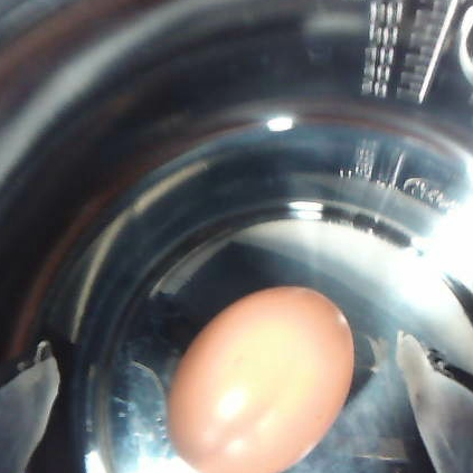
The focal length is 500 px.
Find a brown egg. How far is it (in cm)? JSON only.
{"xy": [263, 378], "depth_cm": 12.2}
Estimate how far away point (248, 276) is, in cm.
20.4
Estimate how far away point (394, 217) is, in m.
0.19
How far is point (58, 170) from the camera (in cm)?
14.7
